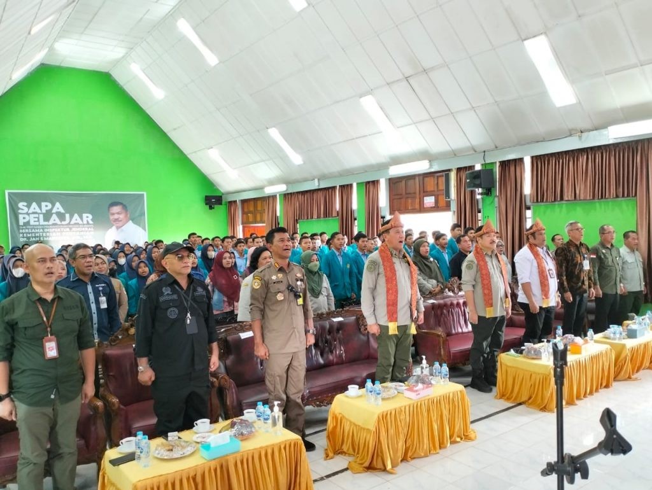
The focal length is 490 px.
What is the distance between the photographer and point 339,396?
3592 mm

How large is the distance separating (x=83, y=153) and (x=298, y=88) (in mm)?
7408

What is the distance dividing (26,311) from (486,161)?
25.5 ft

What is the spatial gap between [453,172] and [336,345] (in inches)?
224

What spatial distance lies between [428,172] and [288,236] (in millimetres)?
7099

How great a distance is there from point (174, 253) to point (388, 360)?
2015 mm

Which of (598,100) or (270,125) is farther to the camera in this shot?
(270,125)

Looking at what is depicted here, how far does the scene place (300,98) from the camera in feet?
33.0

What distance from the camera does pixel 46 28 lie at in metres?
7.57

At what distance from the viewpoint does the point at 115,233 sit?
14.1m

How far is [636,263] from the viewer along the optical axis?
21.3 ft

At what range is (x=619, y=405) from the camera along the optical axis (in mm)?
4457

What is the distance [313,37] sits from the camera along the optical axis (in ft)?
27.9

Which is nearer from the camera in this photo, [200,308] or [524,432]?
[200,308]

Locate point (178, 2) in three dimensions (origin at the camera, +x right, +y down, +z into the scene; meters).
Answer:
(-2.95, -4.85, 9.85)

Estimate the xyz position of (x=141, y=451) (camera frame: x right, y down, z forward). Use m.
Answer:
(-0.93, 1.04, 2.49)

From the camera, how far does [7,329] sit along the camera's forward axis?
102 inches

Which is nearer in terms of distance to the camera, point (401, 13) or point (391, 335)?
point (391, 335)

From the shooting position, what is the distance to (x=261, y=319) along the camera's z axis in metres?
3.52

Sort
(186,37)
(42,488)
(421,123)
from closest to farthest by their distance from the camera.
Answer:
(42,488), (421,123), (186,37)

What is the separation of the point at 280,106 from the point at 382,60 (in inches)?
124

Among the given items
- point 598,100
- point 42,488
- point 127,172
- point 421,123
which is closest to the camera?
point 42,488

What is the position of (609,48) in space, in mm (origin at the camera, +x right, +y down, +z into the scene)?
(3529, -2443, 6121)
